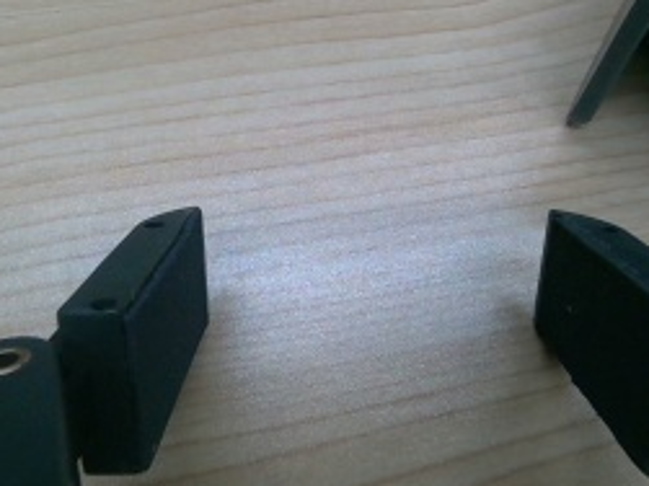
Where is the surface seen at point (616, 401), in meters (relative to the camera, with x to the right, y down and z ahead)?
(0.039, 0.021, 0.076)

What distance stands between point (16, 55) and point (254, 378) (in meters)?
0.103

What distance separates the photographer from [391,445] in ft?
0.328

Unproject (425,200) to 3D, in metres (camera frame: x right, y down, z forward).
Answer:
(0.022, -0.009, 0.122)

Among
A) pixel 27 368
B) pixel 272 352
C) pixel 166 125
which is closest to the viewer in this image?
pixel 27 368

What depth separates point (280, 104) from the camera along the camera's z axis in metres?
0.133

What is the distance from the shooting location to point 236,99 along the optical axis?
133 millimetres

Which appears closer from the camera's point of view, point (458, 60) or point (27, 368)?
point (27, 368)

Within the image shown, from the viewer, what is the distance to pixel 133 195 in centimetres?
12.1

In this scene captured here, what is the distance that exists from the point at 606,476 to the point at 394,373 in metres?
0.040

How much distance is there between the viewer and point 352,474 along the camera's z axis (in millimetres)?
98

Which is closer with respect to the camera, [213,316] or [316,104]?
[213,316]

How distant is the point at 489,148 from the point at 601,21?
5.6cm

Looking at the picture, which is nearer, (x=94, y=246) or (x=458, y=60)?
(x=94, y=246)

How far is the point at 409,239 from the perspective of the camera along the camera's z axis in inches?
4.63

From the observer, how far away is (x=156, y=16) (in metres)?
0.146

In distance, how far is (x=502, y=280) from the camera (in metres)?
0.114

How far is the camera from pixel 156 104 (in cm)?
13.2

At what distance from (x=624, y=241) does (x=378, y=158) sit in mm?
58

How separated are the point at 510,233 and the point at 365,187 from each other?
1.27 inches

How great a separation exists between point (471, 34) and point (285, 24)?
4.9 centimetres

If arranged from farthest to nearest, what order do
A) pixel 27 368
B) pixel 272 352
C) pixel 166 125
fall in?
pixel 166 125 > pixel 272 352 > pixel 27 368

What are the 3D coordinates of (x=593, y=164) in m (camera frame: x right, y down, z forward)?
(0.061, -0.018, 0.127)
